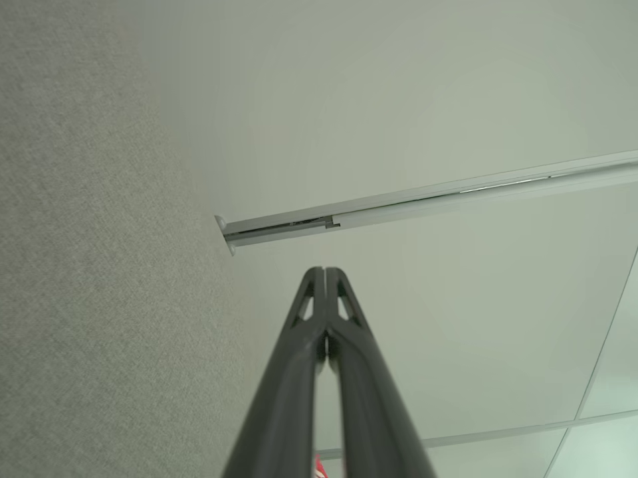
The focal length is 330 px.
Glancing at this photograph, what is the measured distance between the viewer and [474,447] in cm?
127.3

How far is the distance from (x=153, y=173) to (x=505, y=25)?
66.0 cm

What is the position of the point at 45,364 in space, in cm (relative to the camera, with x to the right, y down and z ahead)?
(-13.4, 6.2, 15.7)

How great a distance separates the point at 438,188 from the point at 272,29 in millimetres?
468

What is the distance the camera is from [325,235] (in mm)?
800

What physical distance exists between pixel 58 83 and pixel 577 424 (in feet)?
5.868

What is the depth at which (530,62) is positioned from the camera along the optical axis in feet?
2.013

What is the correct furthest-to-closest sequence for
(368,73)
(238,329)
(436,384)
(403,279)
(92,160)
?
(436,384), (403,279), (368,73), (238,329), (92,160)

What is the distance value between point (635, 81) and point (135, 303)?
94.9cm

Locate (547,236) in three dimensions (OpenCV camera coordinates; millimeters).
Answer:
(586, -8, 797)

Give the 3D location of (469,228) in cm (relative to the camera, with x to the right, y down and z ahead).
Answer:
(37.4, -2.5, 79.0)

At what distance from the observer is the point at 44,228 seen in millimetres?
173

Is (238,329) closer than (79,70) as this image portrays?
No

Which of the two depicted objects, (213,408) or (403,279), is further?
(403,279)

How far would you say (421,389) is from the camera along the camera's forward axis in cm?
109.3

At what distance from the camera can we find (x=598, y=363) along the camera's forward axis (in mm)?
1028

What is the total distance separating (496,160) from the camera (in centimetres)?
71.1

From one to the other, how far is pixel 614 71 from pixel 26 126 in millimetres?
913

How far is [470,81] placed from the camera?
0.633m

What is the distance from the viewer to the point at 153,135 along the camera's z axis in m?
0.308

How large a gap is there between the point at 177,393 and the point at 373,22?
644mm

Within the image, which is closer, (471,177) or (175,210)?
(175,210)

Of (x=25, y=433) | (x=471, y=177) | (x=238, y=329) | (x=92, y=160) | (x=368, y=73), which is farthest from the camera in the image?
(x=471, y=177)
